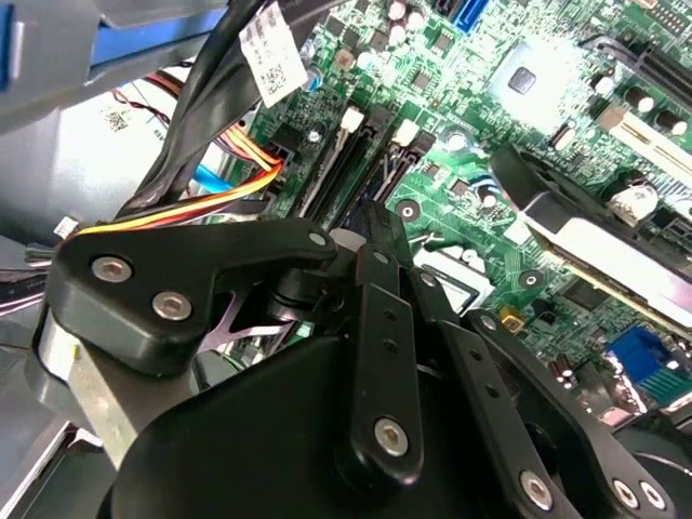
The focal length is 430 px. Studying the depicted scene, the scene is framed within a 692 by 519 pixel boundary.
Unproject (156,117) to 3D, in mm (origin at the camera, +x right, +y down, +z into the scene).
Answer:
(-65, -48, 146)

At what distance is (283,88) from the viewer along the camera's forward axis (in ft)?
0.337

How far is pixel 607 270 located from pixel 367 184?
0.323ft

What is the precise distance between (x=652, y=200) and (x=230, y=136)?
178 millimetres

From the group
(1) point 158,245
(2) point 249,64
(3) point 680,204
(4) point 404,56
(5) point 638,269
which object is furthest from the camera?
(3) point 680,204

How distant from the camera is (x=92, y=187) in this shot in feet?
0.748

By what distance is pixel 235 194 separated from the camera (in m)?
0.159

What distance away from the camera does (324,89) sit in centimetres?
17.4

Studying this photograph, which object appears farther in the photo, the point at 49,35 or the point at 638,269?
the point at 638,269

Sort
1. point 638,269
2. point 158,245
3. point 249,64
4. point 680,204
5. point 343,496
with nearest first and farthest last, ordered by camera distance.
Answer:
point 343,496
point 158,245
point 249,64
point 638,269
point 680,204

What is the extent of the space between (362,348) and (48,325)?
2.23 inches

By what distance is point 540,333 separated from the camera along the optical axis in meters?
0.238

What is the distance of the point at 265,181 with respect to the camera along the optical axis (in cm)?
16.4

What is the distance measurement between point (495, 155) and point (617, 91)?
60mm

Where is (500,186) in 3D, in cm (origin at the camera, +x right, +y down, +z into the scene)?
(5.1, -2.3, 14.1)

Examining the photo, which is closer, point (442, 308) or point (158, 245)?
point (158, 245)

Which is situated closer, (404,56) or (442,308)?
(442,308)

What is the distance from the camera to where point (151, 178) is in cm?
14.2

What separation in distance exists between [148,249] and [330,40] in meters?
0.119

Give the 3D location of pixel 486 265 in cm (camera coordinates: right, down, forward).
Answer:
(7.1, 0.5, 21.6)

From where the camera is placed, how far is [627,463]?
89 mm

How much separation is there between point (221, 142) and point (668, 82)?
6.49 inches

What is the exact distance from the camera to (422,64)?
0.167 metres
